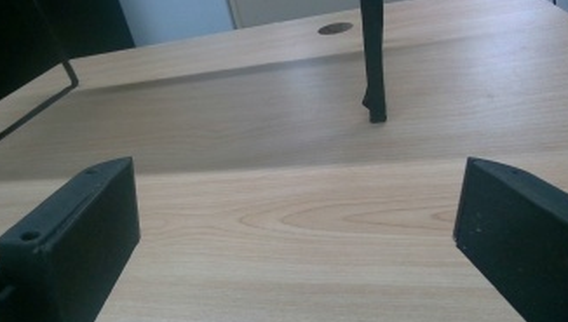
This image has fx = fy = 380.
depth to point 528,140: 25.5 cm
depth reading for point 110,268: 8.0 cm
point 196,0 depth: 173.5 cm
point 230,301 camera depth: 19.2 cm
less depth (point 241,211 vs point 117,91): point 241,211
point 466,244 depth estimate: 9.9 cm
